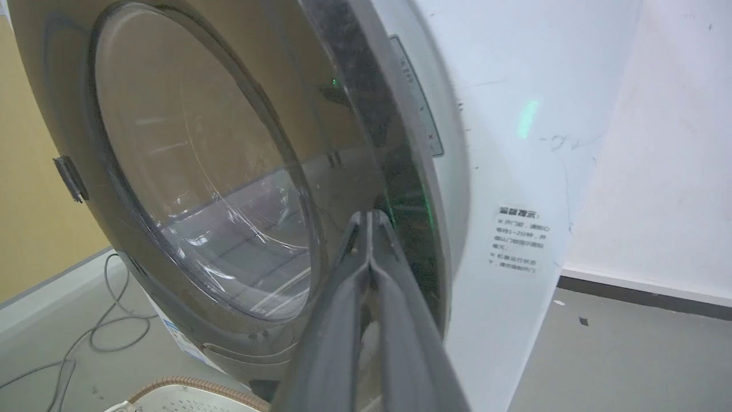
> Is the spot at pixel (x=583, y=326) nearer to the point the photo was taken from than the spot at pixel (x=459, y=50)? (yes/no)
No.
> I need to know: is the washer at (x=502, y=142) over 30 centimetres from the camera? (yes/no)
No.
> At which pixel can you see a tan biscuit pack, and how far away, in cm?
Not visible.
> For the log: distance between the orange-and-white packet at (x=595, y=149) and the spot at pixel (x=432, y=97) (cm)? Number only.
No orange-and-white packet visible.
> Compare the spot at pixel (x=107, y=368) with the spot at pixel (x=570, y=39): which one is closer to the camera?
spot at pixel (x=570, y=39)
